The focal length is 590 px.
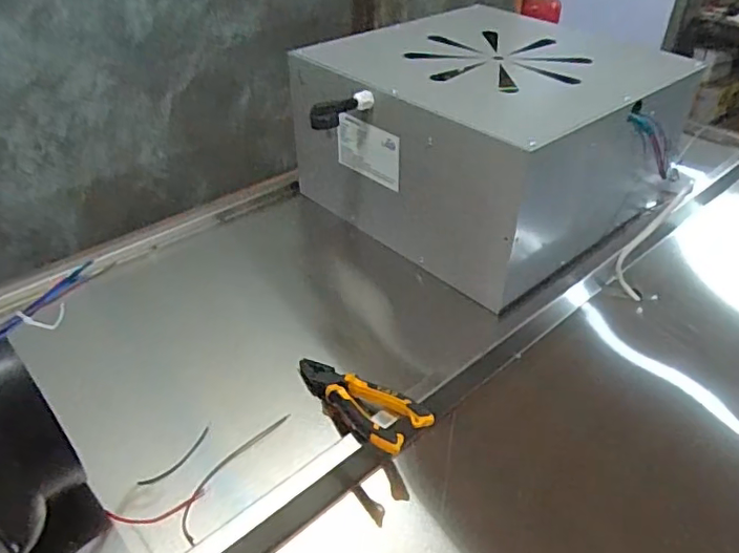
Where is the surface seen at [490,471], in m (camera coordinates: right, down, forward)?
(0.133, 0.214, 0.630)

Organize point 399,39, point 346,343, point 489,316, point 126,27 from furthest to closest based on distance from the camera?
point 126,27
point 346,343
point 399,39
point 489,316

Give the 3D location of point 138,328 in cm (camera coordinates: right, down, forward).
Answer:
(-33.5, 7.7, 87.4)

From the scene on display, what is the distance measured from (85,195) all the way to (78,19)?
347 millimetres

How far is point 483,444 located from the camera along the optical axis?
0.64 meters

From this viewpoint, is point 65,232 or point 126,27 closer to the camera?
point 126,27

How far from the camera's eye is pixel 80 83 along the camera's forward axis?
115.5 centimetres

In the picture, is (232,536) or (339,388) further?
(339,388)

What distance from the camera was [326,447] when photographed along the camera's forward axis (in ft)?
1.82

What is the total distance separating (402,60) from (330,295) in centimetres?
38.3

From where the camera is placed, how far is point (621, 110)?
27.21 inches

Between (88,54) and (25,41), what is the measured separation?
10.3cm

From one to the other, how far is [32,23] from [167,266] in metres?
0.52

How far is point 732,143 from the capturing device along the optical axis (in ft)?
3.63

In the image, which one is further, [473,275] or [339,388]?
[473,275]

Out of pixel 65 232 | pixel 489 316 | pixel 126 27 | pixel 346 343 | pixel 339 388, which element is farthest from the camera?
pixel 65 232

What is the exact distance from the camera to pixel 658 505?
2.125 feet

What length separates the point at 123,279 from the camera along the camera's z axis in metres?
0.83

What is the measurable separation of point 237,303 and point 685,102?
29.08 inches

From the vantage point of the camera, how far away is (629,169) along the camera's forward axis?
0.80 meters

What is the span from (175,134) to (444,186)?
2.812 feet

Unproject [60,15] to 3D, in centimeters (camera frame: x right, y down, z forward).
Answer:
(-52.9, -44.7, 107.0)

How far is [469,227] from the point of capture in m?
0.69
